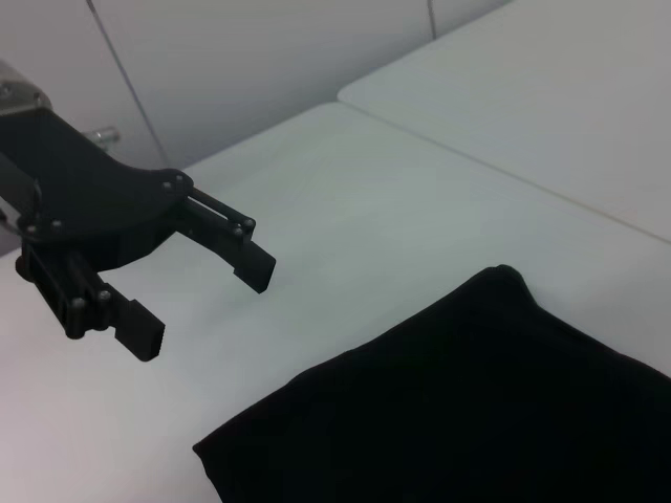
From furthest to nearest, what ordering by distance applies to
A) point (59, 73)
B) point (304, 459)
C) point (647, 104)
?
point (59, 73) → point (647, 104) → point (304, 459)

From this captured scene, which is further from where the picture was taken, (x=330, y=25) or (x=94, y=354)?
(x=330, y=25)

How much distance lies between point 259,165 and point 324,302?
273 millimetres

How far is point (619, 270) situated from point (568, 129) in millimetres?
206

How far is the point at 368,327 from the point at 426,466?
4.72 inches

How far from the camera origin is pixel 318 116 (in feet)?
2.51

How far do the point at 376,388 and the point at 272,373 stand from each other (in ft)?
0.26

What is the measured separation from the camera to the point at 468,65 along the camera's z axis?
2.499ft

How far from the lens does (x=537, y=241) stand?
46.9 centimetres

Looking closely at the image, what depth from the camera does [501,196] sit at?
52.7 cm

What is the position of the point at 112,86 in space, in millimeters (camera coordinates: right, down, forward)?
(-260, -191, 729)

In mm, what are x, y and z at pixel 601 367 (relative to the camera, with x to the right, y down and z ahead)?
(143, 62, 352)

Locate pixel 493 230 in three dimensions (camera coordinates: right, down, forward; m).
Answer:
(0.118, -0.018, 0.494)

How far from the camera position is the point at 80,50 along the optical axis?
69.9 centimetres

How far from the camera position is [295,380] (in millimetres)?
419

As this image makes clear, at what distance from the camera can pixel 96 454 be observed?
1.362ft

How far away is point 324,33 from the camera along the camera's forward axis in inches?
31.73

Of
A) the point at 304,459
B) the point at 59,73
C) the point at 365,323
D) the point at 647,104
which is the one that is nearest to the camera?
the point at 304,459

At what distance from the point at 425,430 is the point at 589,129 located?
347 mm

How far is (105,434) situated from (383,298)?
0.691 ft

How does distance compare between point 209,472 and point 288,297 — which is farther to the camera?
point 288,297

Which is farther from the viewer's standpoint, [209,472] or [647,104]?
[647,104]

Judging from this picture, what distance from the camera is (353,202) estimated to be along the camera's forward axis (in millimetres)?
583
